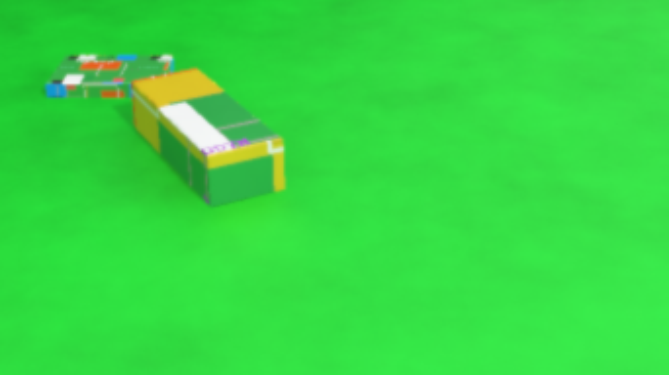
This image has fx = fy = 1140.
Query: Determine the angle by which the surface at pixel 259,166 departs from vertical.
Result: approximately 0°
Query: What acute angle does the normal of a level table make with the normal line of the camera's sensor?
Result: approximately 63°
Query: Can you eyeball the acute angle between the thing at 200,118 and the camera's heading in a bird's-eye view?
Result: approximately 28°
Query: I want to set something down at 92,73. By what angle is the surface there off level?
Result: approximately 1°
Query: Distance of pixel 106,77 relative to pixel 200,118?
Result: approximately 12.2 centimeters
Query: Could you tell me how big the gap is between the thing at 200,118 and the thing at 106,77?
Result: approximately 3.2 centimeters
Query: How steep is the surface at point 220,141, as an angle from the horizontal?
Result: approximately 1°
